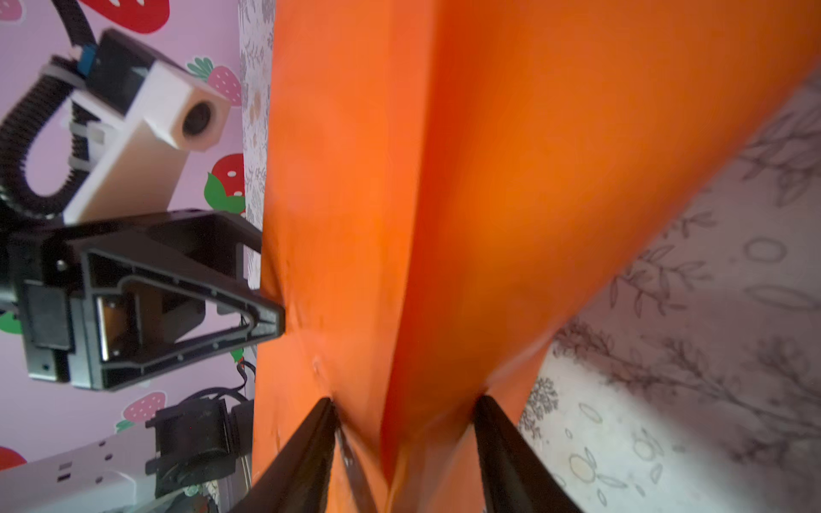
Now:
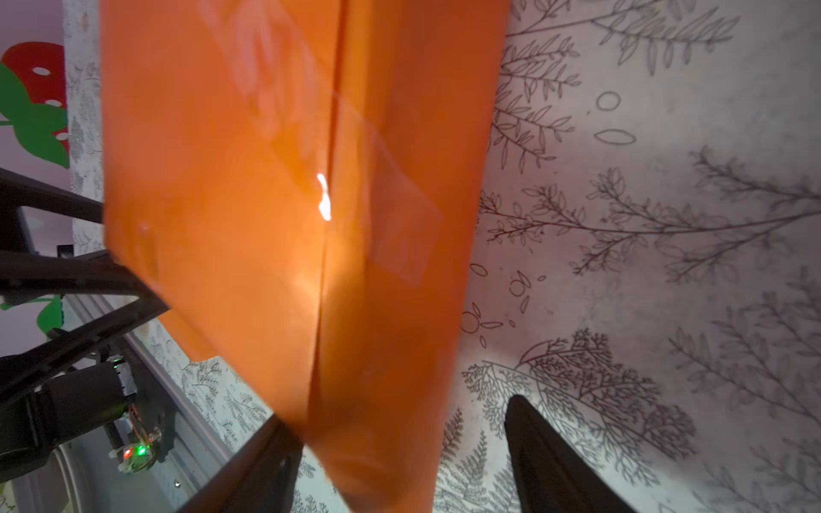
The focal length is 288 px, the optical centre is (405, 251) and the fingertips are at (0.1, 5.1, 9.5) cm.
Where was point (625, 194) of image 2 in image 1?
[810, 376]
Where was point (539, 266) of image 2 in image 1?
[674, 433]
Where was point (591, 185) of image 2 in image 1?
[747, 352]
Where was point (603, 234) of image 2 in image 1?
[775, 420]
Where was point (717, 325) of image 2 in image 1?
out of view
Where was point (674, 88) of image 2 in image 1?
out of view
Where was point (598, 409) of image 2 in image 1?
out of view
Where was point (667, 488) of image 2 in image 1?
out of view
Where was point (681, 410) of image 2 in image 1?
out of view
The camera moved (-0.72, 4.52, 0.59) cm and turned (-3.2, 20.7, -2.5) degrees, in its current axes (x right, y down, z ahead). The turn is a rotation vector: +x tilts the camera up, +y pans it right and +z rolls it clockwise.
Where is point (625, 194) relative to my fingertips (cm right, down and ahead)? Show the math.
In image 1: (810, 376)
Lens distortion: small
With the camera's turn undone = (810, 376) rotated by (3.2, -20.7, 2.5) degrees = (591, 334)
Shift in y = 334 - 194 = 140 px
Pixels from centre = 334 - 251 = 83 px
Depth = (focal length · move down - pixels from centre · move ahead) / shift = (288 · 4.52 - 83 · 0.59) / 140 = (1301.76 - 48.97) / 140 = 1252.79 / 140 = 8.9 cm
Right of the camera = (x - centre x) · depth / focal length = (625 - 405) · 8.9 / 288 = 6.8 cm
Down from the camera = (y - centre y) · depth / focal length = (194 - 251) · 8.9 / 288 = -1.8 cm
From the fingertips = (right, down, depth) - fingertips = (6.8, -1.8, 8.9) - (0.1, 5.1, 9.5) = (6.7, -6.9, -0.6) cm
Between the fingers? no
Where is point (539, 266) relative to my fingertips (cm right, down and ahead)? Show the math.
In image 1: (674, 433)
Lens distortion: small
With the camera's turn undone = (674, 433) rotated by (3.2, -20.7, 2.5) degrees = (513, 384)
Shift in y = 384 - 266 = 118 px
Pixels from centre = 384 - 251 = 133 px
Depth = (focal length · move down - pixels from centre · move ahead) / shift = (288 · 4.52 - 133 · 0.59) / 118 = (1301.76 - 78.47) / 118 = 1223.29 / 118 = 10.4 cm
Right of the camera = (x - centre x) · depth / focal length = (539 - 405) · 10.4 / 288 = 4.8 cm
Down from the camera = (y - centre y) · depth / focal length = (266 - 251) · 10.4 / 288 = 0.5 cm
From the fingertips = (right, down, depth) - fingertips = (4.8, 0.5, 10.4) - (0.1, 5.1, 9.5) = (4.7, -4.6, 0.9) cm
Between the fingers? no
